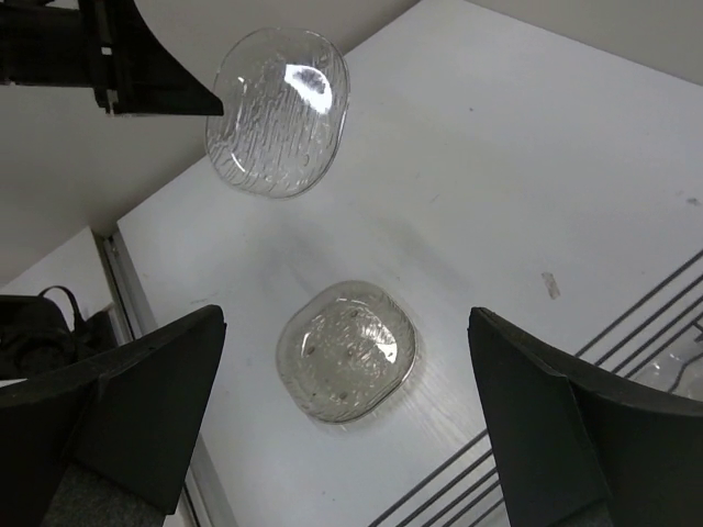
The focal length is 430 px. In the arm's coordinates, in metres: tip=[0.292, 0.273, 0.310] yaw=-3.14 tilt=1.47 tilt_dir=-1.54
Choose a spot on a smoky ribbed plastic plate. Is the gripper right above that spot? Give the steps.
Smoky ribbed plastic plate: pixel (347, 348)
Going straight down, the gripper lands at: (452, 459)
Offset right in the image ≈ -0.099 m
Offset up in the image ≈ 0.114 m
Image right, in the arm's axes = (cos(yaw), sin(yaw)) = (cos(-3.14), sin(-3.14)) = (-1.000, -0.002)
Image up, in the arm's axes = (-sin(yaw), cos(yaw)) = (0.002, -1.000)
Move = offset right × image right + offset up × image up = -0.099 × (-1.000, -0.002) + 0.114 × (0.002, -1.000) = (0.099, -0.114) m
Target = tip + move = (0.292, 0.273) + (0.099, -0.114) = (0.391, 0.159) m
Distance to move = √(0.099² + (-0.114)²) = 0.151 m
Lined up (within 0.02 m)? 0.151 ≥ 0.02, so no
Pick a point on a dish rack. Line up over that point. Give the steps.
Dish rack: pixel (662, 323)
Going straight down, the gripper lands at: (452, 459)
Offset right in the image ≈ 0.198 m
Offset up in the image ≈ 0.102 m
Image right, in the arm's axes = (cos(yaw), sin(yaw)) = (cos(-3.14), sin(-3.14)) = (-1.000, -0.002)
Image up, in the arm's axes = (-sin(yaw), cos(yaw)) = (0.002, -1.000)
Move = offset right × image right + offset up × image up = 0.198 × (-1.000, -0.002) + 0.102 × (0.002, -1.000) = (-0.198, -0.102) m
Target = tip + move = (0.292, 0.273) + (-0.198, -0.102) = (0.094, 0.171) m
Distance to move = √((-0.198)² + (-0.102)²) = 0.223 m
Lined up already (within 0.02 m)? 0.223 ≥ 0.02, so no
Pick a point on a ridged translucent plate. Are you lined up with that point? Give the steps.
Ridged translucent plate: pixel (281, 81)
Going straight down, the gripper lands at: (452, 459)
Offset right in the image ≈ -0.090 m
Offset up in the image ≈ 0.274 m
Image right, in the arm's axes = (cos(yaw), sin(yaw)) = (cos(-3.14), sin(-3.14)) = (-1.000, -0.002)
Image up, in the arm's axes = (-sin(yaw), cos(yaw)) = (0.002, -1.000)
Move = offset right × image right + offset up × image up = -0.090 × (-1.000, -0.002) + 0.274 × (0.002, -1.000) = (0.091, -0.274) m
Target = tip + move = (0.292, 0.273) + (0.091, -0.274) = (0.383, -0.001) m
Distance to move = √(0.091² + (-0.274)²) = 0.289 m
Lined up (within 0.02 m)? 0.289 ≥ 0.02, so no
